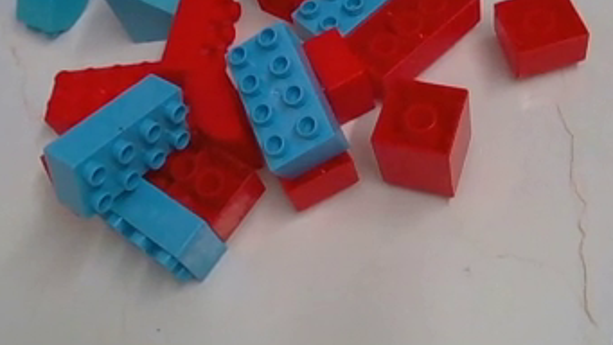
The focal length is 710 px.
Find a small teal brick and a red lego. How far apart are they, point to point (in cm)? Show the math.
Small teal brick: at (286, 110), depth ≈ 30.2 cm
Red lego: at (543, 35), depth ≈ 31.0 cm
Gap across the image ≈ 11.8 cm
Depth gap = 31.0 − 30.2 = 0.8 cm
Total distance = √(gap across the image² + depth gap²) = √(11.8² + 0.8²) = 11.8 cm
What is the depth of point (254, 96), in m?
0.312
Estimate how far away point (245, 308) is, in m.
0.302
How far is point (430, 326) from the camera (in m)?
0.277
